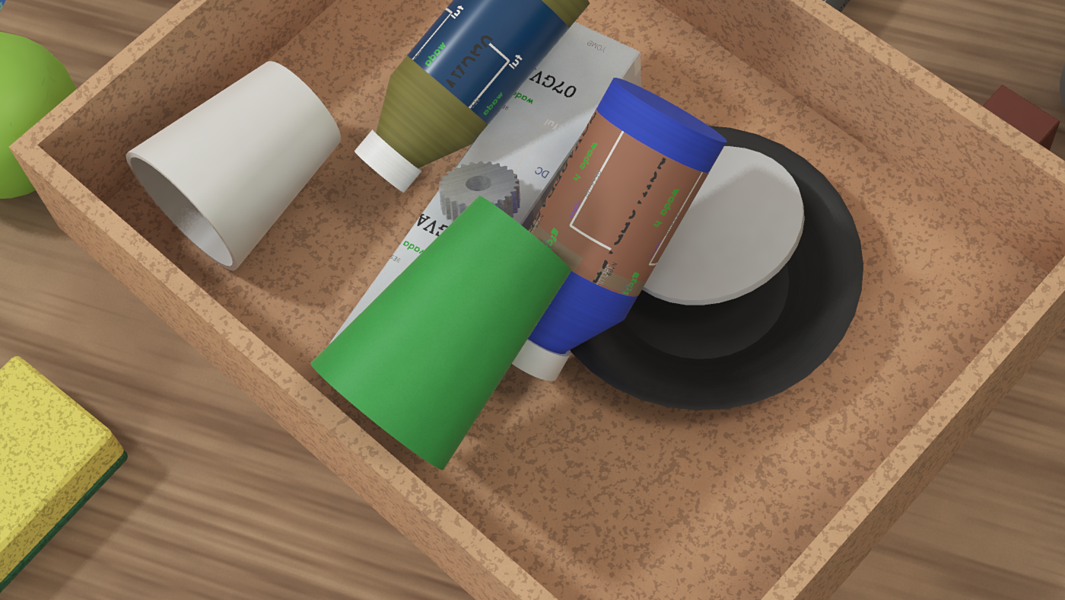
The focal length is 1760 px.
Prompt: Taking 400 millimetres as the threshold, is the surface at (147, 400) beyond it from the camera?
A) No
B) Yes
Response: B

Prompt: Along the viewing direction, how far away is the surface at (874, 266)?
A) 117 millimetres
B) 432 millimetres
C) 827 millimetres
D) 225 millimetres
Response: C

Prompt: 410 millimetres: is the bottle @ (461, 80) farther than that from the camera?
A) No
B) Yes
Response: B

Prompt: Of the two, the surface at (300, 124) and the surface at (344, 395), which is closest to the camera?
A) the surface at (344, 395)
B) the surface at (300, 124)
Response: A

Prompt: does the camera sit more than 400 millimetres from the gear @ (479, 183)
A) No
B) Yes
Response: B

